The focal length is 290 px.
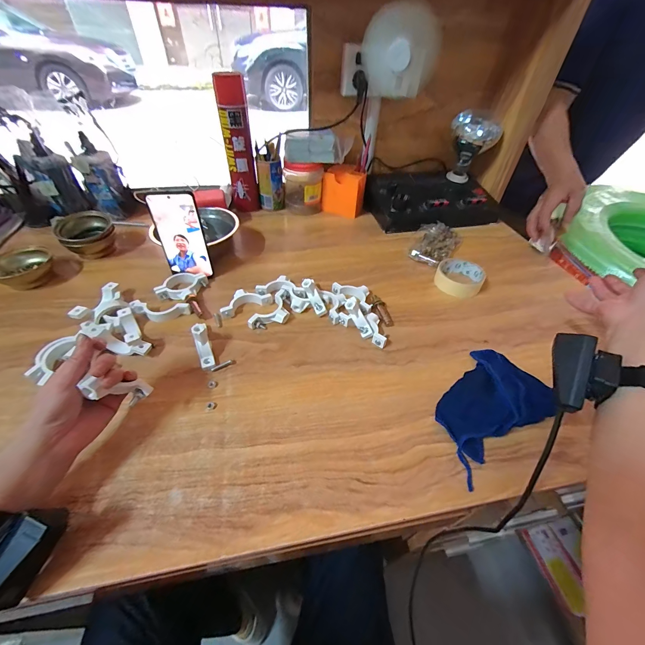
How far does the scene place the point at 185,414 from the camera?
37.5 centimetres

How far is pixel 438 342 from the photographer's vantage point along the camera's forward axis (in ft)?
1.547

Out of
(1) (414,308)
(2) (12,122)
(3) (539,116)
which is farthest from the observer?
(3) (539,116)

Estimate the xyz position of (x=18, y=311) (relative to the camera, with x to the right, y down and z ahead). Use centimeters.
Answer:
(-52.4, -1.8, 50.5)

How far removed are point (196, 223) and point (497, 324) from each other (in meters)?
0.542

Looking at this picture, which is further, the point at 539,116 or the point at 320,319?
the point at 539,116

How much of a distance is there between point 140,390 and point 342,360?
263 millimetres

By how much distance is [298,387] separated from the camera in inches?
16.00

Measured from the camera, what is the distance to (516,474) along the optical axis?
0.331 metres

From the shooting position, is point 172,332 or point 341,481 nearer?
point 341,481

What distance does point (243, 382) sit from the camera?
41.0 cm

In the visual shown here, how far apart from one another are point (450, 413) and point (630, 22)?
0.985 meters

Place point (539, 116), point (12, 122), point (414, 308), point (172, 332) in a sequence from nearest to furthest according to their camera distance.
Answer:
point (172, 332)
point (414, 308)
point (12, 122)
point (539, 116)

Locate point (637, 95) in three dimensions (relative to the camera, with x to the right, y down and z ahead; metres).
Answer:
(0.809, -0.585, 0.755)

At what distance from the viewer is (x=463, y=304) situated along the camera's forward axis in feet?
1.771

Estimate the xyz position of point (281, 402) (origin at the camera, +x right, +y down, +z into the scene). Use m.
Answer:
(-0.055, 0.107, 0.390)

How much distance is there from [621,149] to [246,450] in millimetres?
1293

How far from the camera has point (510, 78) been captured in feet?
2.242

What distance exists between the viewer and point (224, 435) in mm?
357

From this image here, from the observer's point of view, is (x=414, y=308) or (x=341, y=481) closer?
(x=341, y=481)

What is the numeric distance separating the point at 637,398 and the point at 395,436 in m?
0.220

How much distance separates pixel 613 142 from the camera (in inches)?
33.23

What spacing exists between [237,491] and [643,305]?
45.4cm
